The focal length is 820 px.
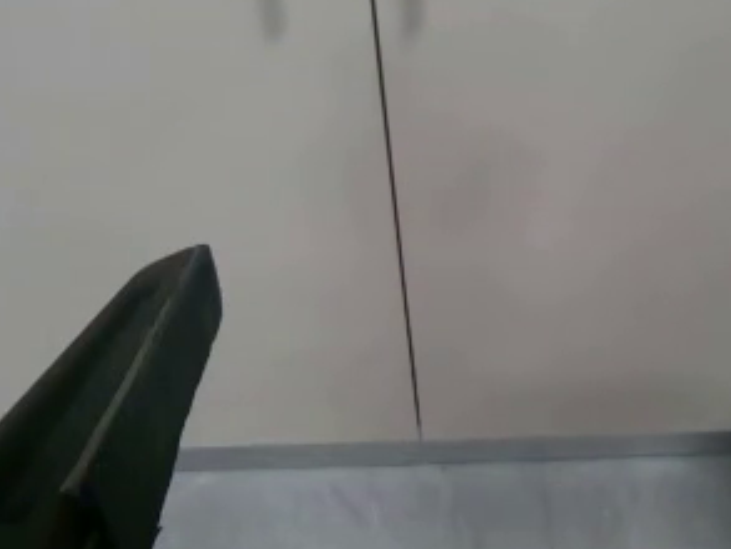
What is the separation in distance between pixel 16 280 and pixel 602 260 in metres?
0.417

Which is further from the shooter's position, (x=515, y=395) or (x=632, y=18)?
(x=515, y=395)

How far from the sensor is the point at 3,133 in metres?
0.527

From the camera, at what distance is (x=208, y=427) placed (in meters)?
0.716

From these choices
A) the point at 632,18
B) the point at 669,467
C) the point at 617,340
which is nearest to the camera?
the point at 632,18

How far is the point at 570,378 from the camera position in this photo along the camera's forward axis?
649 millimetres

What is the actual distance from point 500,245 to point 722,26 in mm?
200

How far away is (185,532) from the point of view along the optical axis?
783mm

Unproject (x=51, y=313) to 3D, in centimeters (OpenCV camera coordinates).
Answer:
(-23.0, 2.9, 62.9)

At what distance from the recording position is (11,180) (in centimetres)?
54.9

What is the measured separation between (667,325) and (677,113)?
0.621 ft

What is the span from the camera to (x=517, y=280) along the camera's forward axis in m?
0.580

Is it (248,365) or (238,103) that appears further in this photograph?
(248,365)

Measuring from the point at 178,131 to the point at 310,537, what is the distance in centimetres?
42.3

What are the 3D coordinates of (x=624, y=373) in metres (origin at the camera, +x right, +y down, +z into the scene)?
(0.213, 0.081, 0.645)

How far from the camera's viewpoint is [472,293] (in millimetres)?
591

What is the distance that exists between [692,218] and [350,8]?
267mm

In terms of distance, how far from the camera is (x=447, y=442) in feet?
2.572

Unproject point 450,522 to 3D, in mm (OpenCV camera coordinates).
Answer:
(81, 236, 758)

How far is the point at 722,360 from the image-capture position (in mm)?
629

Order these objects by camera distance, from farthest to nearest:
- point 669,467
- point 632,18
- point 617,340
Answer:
point 669,467, point 617,340, point 632,18

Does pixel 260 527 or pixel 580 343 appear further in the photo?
pixel 260 527

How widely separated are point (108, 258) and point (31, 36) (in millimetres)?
163
